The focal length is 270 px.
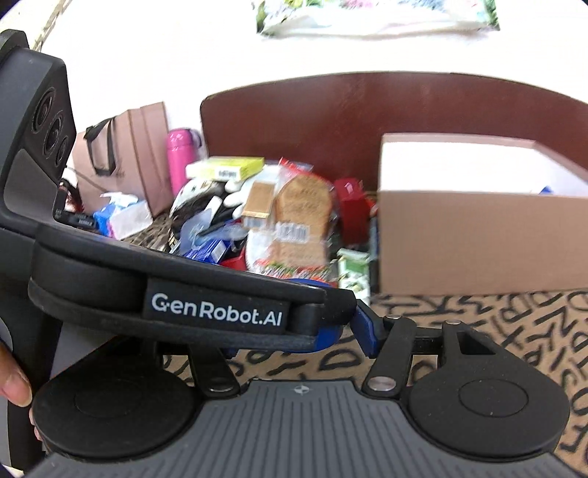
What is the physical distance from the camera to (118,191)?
581 millimetres

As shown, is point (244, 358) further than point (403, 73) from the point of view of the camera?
No

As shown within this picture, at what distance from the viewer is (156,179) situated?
55.9 centimetres

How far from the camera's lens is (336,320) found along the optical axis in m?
0.106

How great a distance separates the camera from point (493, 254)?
21.4 centimetres

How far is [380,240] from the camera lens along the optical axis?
245mm

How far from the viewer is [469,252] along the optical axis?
0.726 ft

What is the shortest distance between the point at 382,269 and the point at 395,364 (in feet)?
0.671

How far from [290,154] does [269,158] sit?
0.046 meters

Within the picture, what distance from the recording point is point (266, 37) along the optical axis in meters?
0.428

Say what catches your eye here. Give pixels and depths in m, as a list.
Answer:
- box [474, 239]: 0.213 m
- pink bottle [178, 161]: 0.539 m

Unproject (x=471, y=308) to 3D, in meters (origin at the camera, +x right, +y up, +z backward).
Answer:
(0.169, -0.070, -0.231)

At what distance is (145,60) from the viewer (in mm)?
496

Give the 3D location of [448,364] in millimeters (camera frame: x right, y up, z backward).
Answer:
(39, -34, -61)

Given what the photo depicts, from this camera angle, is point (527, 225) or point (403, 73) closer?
point (527, 225)

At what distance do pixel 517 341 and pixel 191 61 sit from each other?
2.365ft

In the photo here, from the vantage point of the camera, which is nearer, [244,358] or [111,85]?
[244,358]

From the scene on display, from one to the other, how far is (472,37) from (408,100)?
0.662 ft
